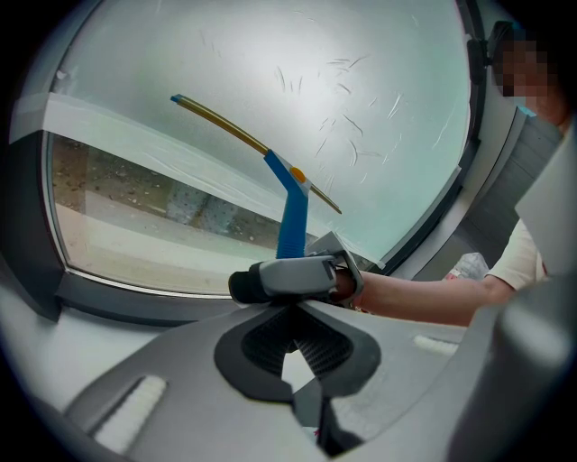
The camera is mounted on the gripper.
Q: Tell me the distance from the viewpoint to the spot at pixel (316, 145).
A: 0.197 metres
Q: Next, the distance between the spot at pixel (387, 127) and the spot at pixel (210, 251).
A: 0.700 metres
Q: How far does the spot at pixel (391, 174) lie from the point of view of this shot?
A: 0.329 metres
Q: Which one's nearer, the spot at pixel (216, 270) or the spot at pixel (319, 109)?
A: the spot at pixel (319, 109)
Q: Give the depth of the spot at pixel (317, 149) relative to the camera.
A: 0.202 metres
Q: Nearer to camera: the spot at pixel (387, 127), or the spot at pixel (210, 251)?
A: the spot at pixel (387, 127)
Q: I'd like to know the distance between the spot at pixel (319, 109) and the spot at pixel (316, 145).
A: 0.056 metres
